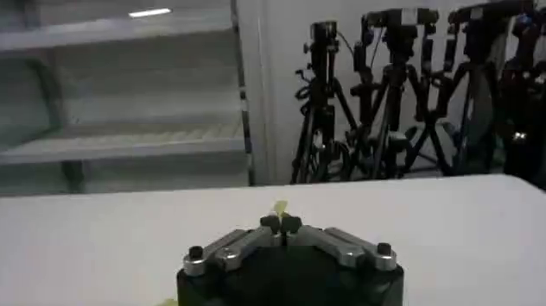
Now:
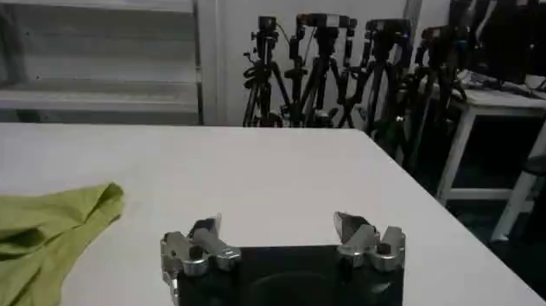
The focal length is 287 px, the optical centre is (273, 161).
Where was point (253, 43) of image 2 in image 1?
[307, 57]
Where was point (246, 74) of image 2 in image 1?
[298, 96]
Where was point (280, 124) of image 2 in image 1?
[346, 153]
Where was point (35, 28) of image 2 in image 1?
[74, 70]
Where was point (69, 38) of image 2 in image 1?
[106, 76]
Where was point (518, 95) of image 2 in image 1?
out of view
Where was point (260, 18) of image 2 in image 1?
[314, 25]
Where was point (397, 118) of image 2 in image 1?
[516, 135]
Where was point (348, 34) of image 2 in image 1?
[428, 32]
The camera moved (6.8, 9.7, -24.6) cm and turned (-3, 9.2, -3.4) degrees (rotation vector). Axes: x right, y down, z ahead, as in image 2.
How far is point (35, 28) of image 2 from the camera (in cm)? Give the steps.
Same point in image 1: (74, 70)
Lens distortion: small
Corrected for the turn = (74, 70) rotated by (3, -9.2, 3.4) degrees = (-1, 24)
Parallax in x = -1 - 35 = -36 px
Pixels from centre = -1 - 273 = -274 px
Depth = (focal length * move right - pixels from centre * move ahead) / parallax = (287 * 6.8 - (-274) * (-24.6)) / (-36) = (1951.6 - 6740.4) / (-36) = -4788.8 / (-36) = 133.0 cm
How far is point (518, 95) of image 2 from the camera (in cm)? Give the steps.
Same point in image 1: out of view, so can't triangulate
Depth by eye: about 137.8 cm
